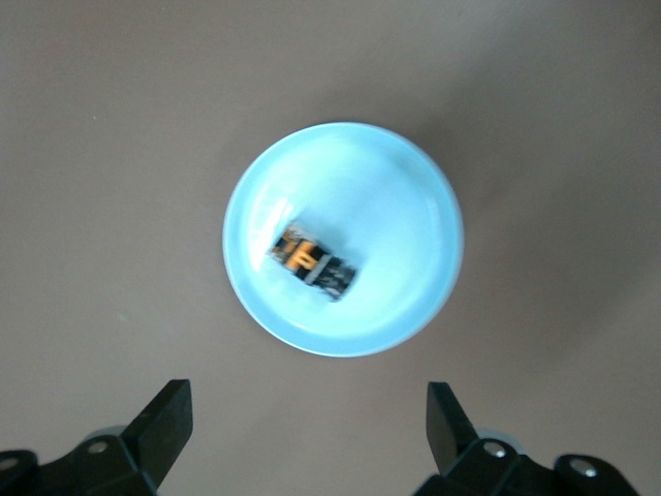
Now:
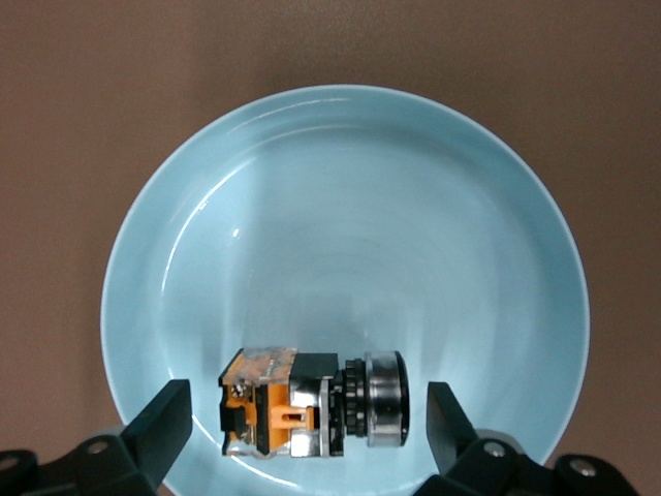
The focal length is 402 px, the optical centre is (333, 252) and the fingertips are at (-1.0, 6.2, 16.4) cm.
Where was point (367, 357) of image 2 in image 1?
[343, 261]
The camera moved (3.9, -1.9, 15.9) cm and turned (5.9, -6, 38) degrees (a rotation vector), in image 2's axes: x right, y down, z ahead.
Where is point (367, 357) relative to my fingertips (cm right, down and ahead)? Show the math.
In image 1: (343, 261)
Lens distortion: small
Without the rotation = (343, 261) rotated by (-5.9, 6, -38) degrees = (399, 278)
Shift in y = 278 - 357 = -79 px
Pixels from centre = 278 - 252 = 26 px
Depth = (focal length * move down - pixels from centre * move ahead) / shift = (402 * (-1.9) - 26 * 15.9) / (-79) = (-763.8 - 413.4) / (-79) = -1177.2 / (-79) = 14.9 cm
Right of the camera = (x - centre x) * depth / focal length = (367 - 333) * 14.9 / 402 = 1.3 cm
Down from the camera = (y - centre y) * depth / focal length = (357 - 252) * 14.9 / 402 = 3.9 cm
Offset = (right, down, depth) - fingertips = (1.3, 3.9, 14.9) - (-1.0, 6.2, 16.4) = (2.3, -2.3, -1.5) cm
Between the fingers? no
